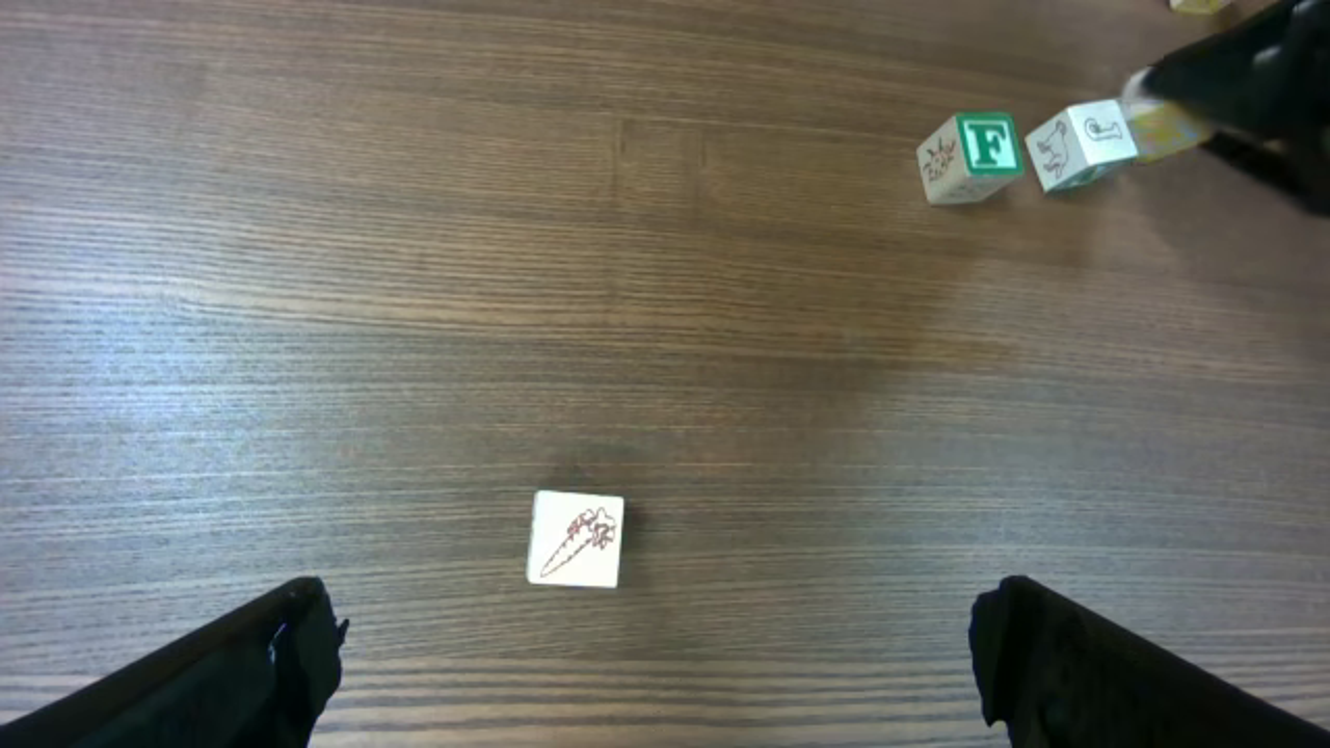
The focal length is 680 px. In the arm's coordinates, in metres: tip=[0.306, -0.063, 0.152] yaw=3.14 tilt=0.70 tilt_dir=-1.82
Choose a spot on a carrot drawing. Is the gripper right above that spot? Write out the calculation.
Carrot drawing: pixel (576, 539)
Where the gripper would land: (581, 561)
Gap right in the image ≈ -0.002 m
Gap up in the image ≈ 0.007 m
Image right, in the arm's axes = (cos(yaw), sin(yaw)) = (cos(3.14), sin(3.14)) = (-1.000, 0.002)
Image up, in the arm's axes = (-sin(yaw), cos(yaw)) = (-0.002, -1.000)
Move = gap right · image right + gap up · image up = -0.002 · (-1.000, 0.002) + 0.007 · (-0.002, -1.000) = (0.002, -0.007) m
New position = tip + move = (0.306, -0.063) + (0.002, -0.007) = (0.308, -0.070) m
Distance to move = √(0.002² + (-0.007)²) = 0.007 m
Lined up (within 0.02 m)? 0.007 < 0.02, so yes
